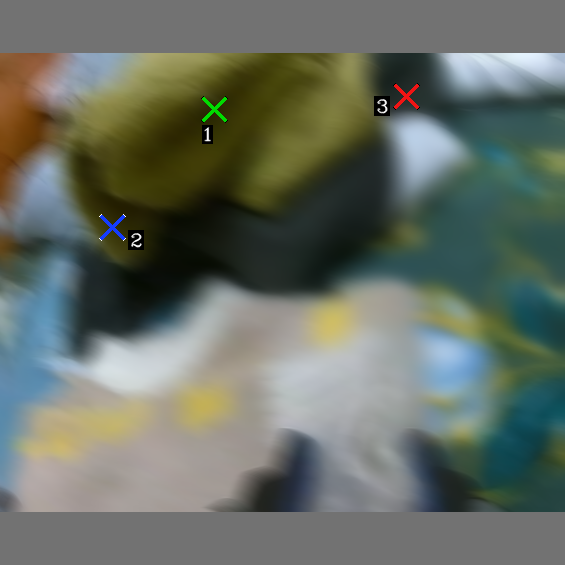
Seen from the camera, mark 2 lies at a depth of 22cm.
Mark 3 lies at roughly 23cm from the camera.
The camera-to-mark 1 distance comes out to 20cm.
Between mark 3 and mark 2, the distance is 21cm.
